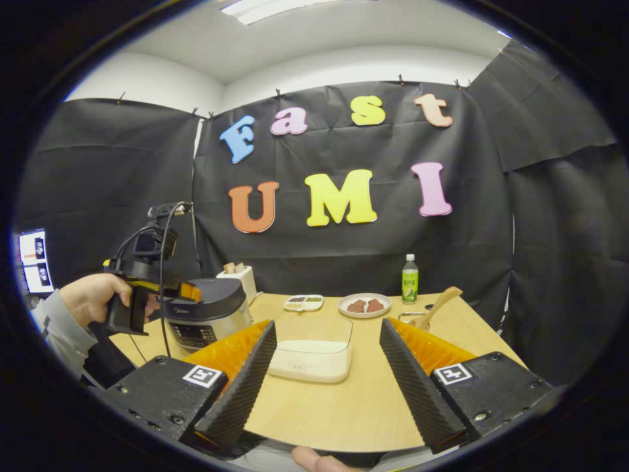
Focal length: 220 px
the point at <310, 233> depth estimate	1128 millimeters
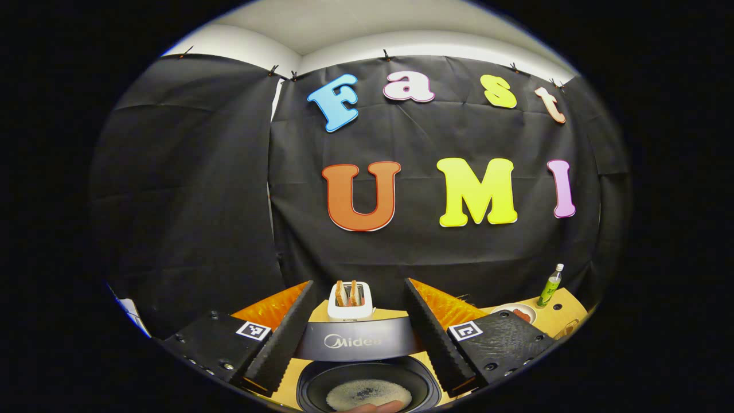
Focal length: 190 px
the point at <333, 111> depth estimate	823 millimeters
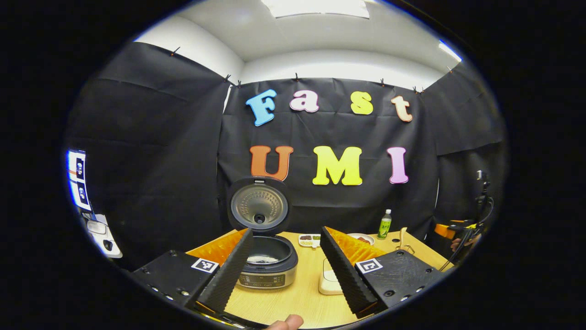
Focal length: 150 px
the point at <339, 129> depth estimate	1016 millimeters
